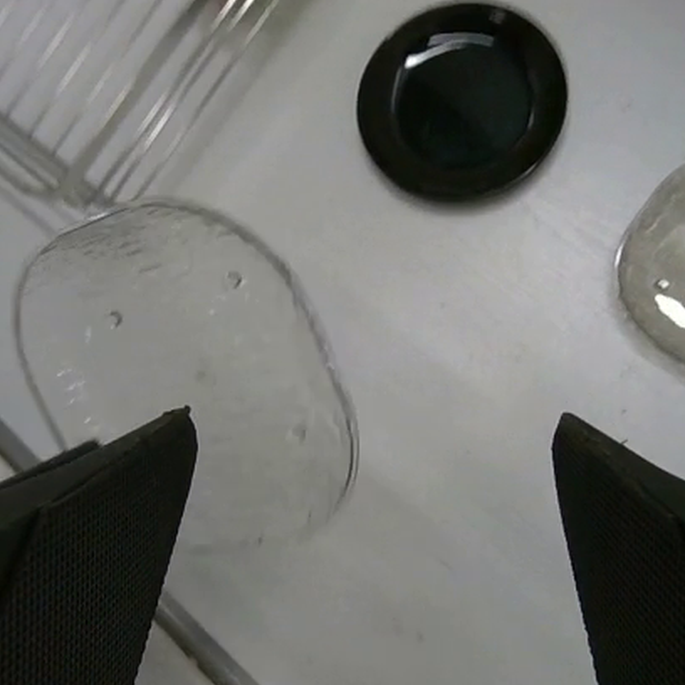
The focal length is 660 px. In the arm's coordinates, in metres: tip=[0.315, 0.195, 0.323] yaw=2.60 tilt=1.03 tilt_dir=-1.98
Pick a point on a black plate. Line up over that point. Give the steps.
Black plate: at (464, 89)
Going straight down, the gripper lands at: (489, 432)
Offset right in the image ~ -0.014 m
Offset up in the image ~ 0.247 m
Image right, in the arm's axes = (cos(yaw), sin(yaw)) = (cos(2.60), sin(2.60)) = (-0.857, 0.516)
Image up, in the arm's axes = (-sin(yaw), cos(yaw)) = (-0.516, -0.857)
Move = offset right * image right + offset up * image up = -0.014 * (-0.857, 0.516) + 0.247 * (-0.516, -0.857) = (-0.115, -0.219) m
Target = tip + move = (0.315, 0.195) + (-0.115, -0.219) = (0.200, -0.024) m
Length of the move = sqrt((-0.115)**2 + (-0.219)**2) = 0.247 m
Lined up before the move (within 0.02 m)? 0.247 >= 0.02, so no
